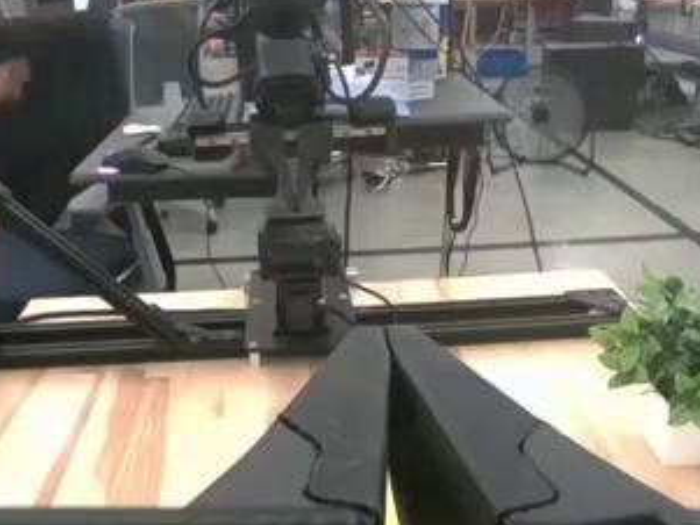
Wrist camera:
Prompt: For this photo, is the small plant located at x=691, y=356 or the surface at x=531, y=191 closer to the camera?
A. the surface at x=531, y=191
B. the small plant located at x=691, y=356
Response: B

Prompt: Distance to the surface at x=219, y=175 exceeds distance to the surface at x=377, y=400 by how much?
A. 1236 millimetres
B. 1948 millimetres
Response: A

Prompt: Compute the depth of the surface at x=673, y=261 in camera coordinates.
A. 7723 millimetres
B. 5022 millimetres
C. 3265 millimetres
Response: C

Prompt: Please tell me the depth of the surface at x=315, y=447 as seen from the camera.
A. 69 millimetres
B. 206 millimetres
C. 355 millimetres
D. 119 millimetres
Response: A

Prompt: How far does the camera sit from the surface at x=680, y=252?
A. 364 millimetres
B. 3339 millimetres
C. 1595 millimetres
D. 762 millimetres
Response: B

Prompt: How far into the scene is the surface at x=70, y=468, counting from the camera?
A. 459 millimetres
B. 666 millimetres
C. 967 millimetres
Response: B

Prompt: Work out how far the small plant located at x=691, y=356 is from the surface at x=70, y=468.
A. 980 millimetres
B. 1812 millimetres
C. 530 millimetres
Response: C

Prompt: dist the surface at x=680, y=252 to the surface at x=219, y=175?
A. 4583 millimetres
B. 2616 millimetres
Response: B

